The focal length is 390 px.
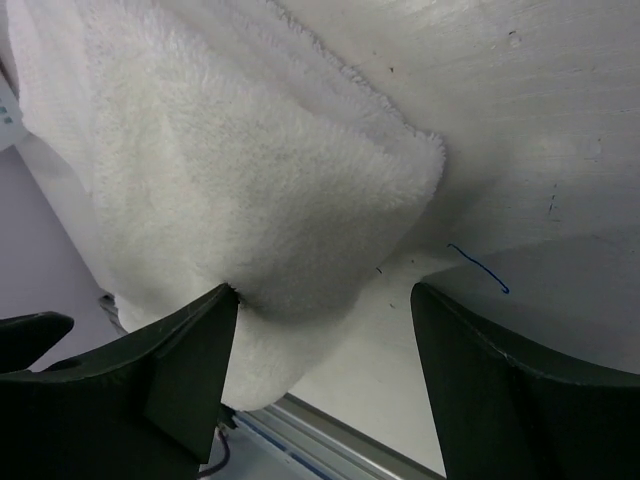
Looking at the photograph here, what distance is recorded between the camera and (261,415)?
370 mm

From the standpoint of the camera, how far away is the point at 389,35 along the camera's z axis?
10.9cm

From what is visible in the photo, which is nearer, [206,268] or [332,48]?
[332,48]

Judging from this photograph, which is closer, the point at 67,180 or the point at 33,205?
the point at 67,180

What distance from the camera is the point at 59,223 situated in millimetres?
615

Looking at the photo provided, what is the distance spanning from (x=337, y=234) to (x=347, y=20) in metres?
0.063

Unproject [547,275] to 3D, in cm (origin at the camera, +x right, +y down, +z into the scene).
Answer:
(6.3, 0.8, 11.2)

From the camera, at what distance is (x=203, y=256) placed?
147 millimetres

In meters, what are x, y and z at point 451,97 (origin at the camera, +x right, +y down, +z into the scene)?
(0.033, -0.040, 0.106)

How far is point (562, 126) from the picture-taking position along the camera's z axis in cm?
9.1

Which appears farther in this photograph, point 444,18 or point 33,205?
point 33,205

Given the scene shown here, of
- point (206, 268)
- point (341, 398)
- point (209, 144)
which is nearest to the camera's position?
point (209, 144)

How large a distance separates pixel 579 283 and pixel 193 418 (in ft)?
0.359

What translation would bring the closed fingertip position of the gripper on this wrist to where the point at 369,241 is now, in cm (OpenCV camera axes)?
(1.4, -1.9, -2.7)

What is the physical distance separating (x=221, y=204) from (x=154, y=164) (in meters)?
0.033

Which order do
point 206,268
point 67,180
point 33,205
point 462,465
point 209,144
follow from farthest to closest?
point 33,205 → point 67,180 → point 206,268 → point 209,144 → point 462,465

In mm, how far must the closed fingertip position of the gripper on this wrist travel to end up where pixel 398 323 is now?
40

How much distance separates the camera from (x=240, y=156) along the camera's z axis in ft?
0.371

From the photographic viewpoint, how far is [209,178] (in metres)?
0.125

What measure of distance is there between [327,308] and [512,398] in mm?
88

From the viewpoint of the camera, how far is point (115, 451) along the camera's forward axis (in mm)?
67

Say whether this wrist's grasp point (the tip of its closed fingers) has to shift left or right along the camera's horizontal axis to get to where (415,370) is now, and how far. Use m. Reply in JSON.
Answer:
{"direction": "right", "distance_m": 0.041}

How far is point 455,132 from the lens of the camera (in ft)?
0.360

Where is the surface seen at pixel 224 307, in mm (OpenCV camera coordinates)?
(-34, 20, 130)

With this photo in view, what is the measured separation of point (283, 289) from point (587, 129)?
0.101m

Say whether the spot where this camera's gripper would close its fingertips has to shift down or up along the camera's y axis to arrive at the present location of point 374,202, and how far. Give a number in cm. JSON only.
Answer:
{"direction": "up", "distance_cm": 3.0}

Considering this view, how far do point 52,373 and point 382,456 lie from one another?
22.4cm
